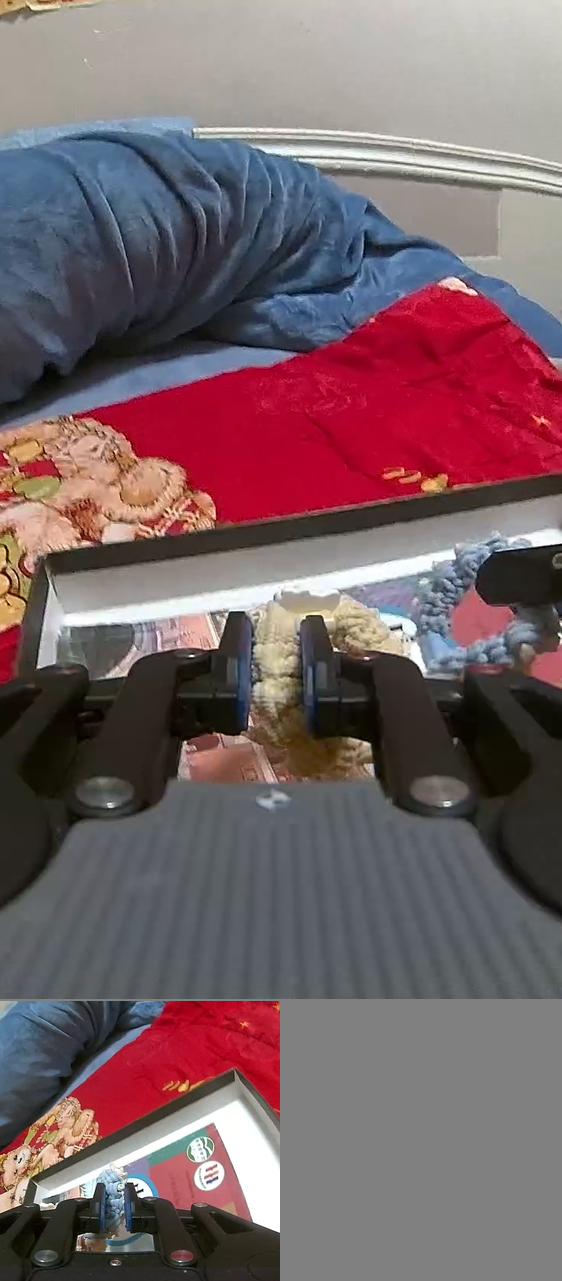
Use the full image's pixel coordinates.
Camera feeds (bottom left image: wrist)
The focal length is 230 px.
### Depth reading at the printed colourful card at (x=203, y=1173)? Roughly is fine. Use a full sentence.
The printed colourful card at (x=203, y=1173) appears at a camera distance of 21 centimeters.

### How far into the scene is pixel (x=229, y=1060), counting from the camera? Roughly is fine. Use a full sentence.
Looking through the camera, pixel (x=229, y=1060) is about 30 centimeters away.

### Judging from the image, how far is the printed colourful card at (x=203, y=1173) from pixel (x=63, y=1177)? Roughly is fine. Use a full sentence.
From the printed colourful card at (x=203, y=1173) to pixel (x=63, y=1177) it is 20 centimeters.

